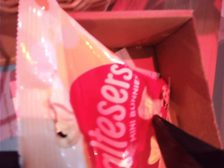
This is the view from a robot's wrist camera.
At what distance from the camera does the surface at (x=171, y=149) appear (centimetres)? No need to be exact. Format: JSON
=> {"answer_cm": 10}
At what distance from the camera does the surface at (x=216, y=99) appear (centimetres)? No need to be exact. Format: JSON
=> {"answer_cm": 20}
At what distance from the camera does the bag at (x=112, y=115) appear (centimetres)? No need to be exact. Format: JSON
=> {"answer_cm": 8}
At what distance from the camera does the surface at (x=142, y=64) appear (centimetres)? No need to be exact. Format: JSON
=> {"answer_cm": 18}
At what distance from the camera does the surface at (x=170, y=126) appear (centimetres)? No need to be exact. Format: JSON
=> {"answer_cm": 11}
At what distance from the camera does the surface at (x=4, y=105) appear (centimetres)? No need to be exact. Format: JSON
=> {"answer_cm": 14}
